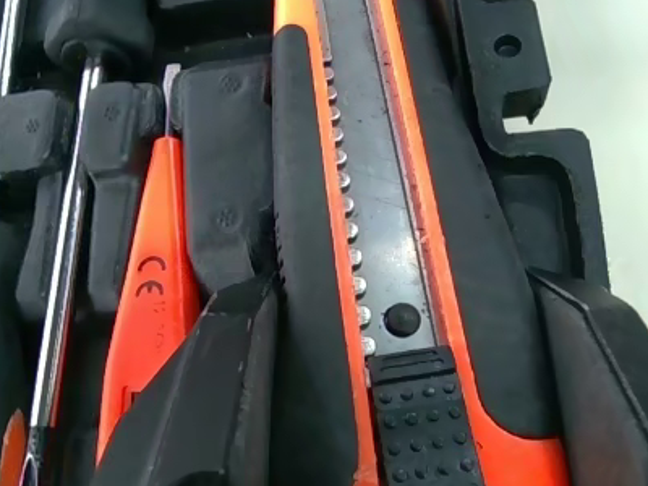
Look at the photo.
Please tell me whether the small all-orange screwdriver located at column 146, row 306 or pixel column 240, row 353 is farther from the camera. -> It's the small all-orange screwdriver located at column 146, row 306.
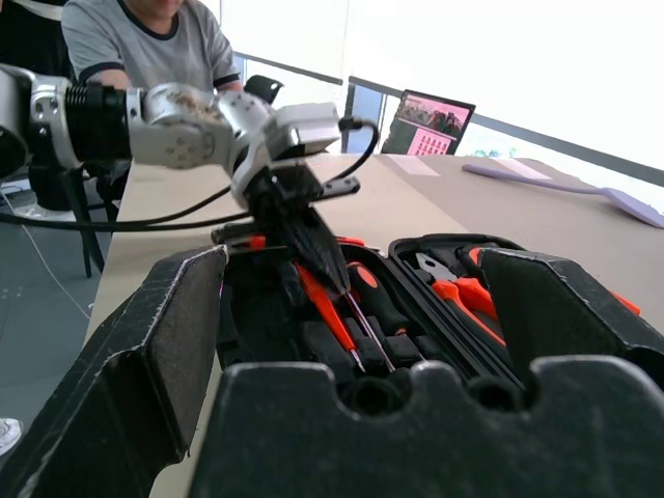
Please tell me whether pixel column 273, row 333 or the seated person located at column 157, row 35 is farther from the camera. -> It's the seated person located at column 157, row 35.
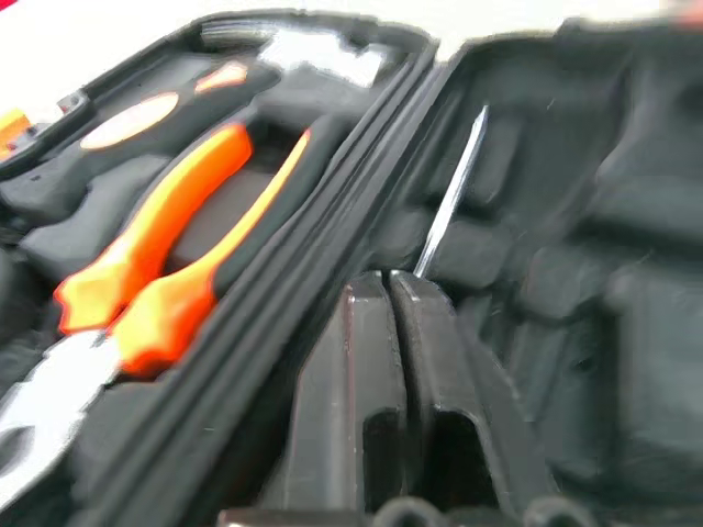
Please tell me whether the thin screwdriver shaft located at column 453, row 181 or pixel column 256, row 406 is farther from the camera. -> It's the thin screwdriver shaft located at column 453, row 181.
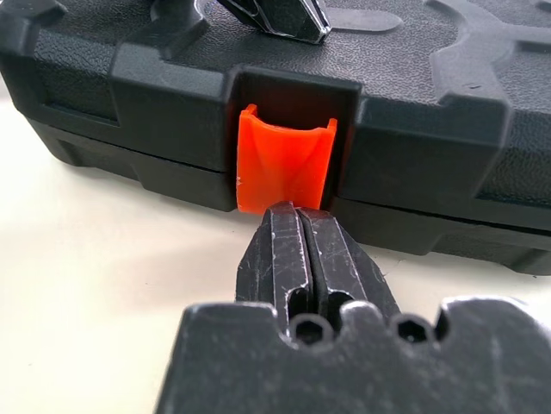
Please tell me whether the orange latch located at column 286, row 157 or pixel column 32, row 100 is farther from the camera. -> It's pixel column 32, row 100.
